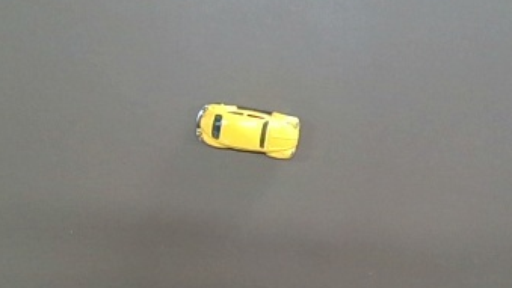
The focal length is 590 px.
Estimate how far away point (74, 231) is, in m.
0.66
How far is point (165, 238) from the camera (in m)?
0.66
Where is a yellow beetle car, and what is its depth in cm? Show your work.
Location: (224, 127)
Opposite edges: (196, 120), (298, 139)
Size in the image = √((298 − 196)² + (139 − 120)²) = 104 px
Real size ≈ 11.0 cm
Distance from the camera = focal length × real size / size in the image = 590 × 11.0 / 104 = 62.4 cm
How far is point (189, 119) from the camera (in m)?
0.64
